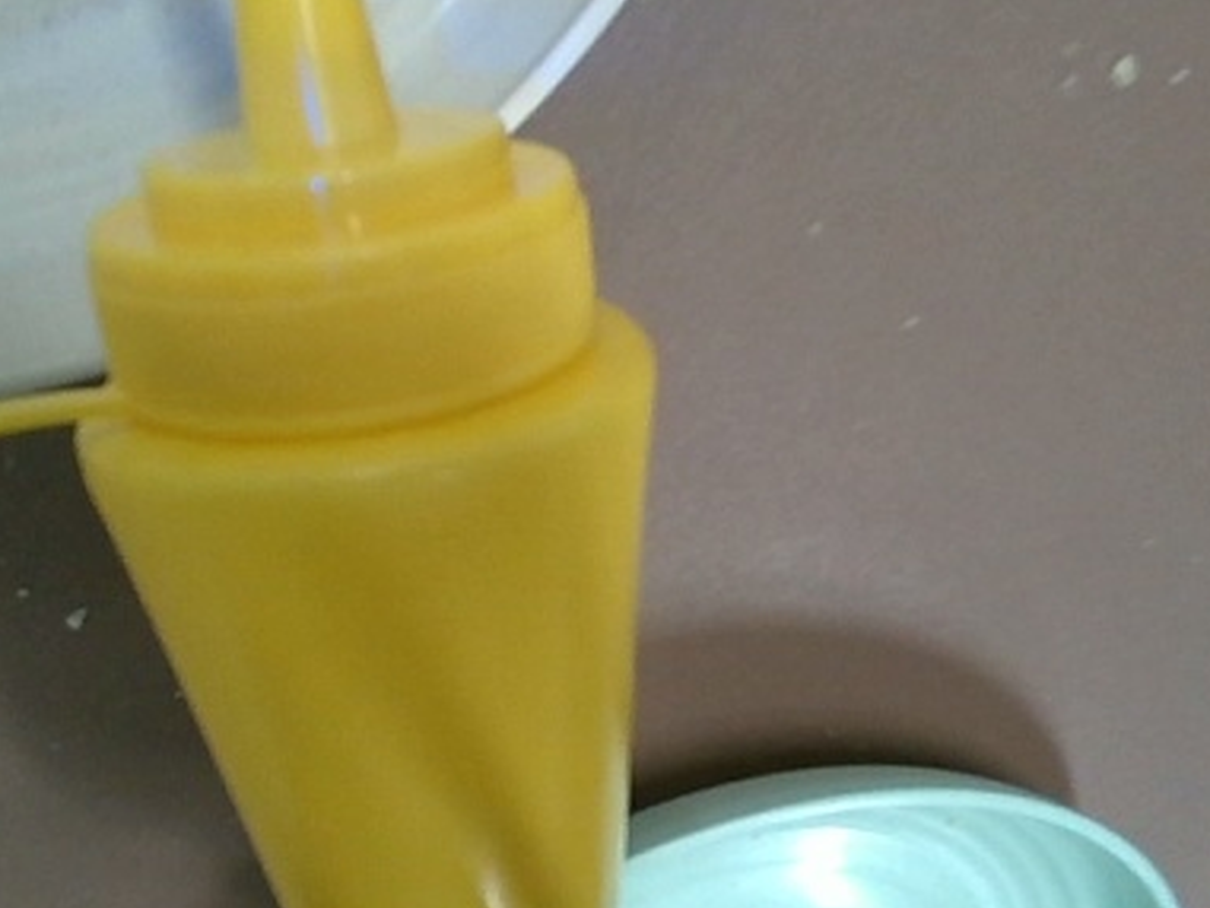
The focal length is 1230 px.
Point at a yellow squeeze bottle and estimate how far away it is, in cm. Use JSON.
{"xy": [363, 461], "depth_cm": 10.1}
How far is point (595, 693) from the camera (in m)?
0.120
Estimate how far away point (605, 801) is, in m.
0.126
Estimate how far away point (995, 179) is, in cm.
18.1
